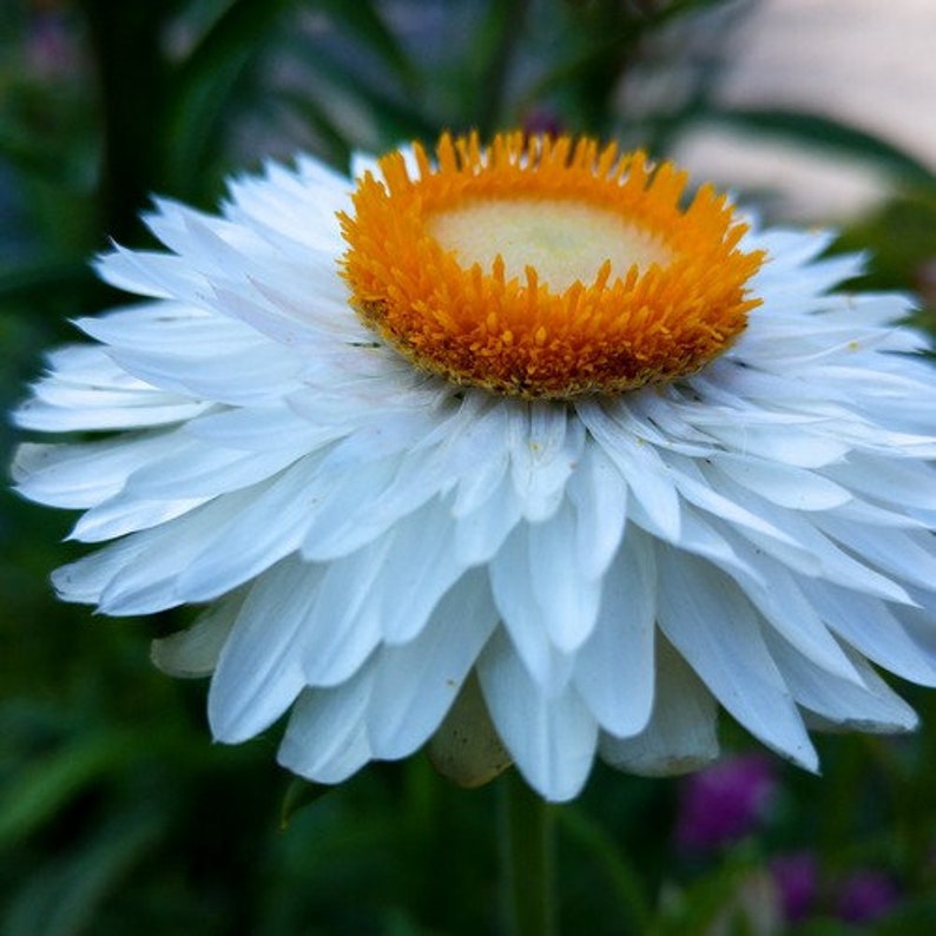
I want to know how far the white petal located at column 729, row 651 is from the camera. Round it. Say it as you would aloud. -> Eleven centimetres
